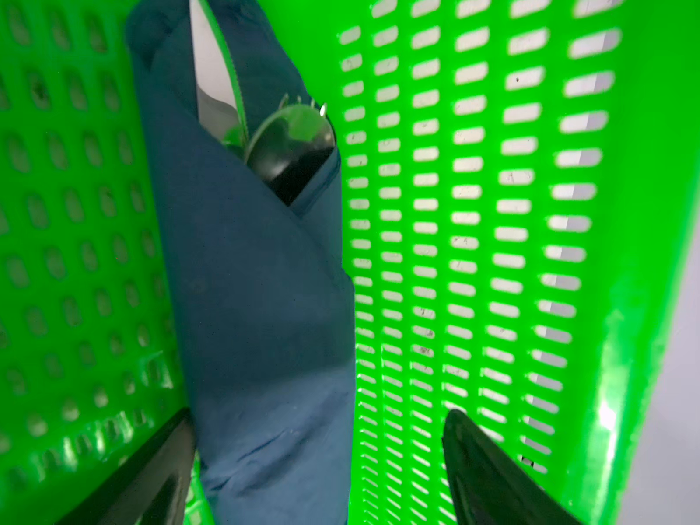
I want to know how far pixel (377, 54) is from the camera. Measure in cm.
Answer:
Roughly 11.5 cm from the viewpoint.
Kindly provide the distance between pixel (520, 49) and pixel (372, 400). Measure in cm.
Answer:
My estimate is 15.9 cm.
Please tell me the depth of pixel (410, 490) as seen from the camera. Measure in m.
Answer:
0.171 m from the camera.
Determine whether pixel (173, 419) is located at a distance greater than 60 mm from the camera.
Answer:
Yes.
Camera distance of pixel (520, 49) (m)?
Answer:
0.091 m, roughly.
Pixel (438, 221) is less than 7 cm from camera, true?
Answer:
No.
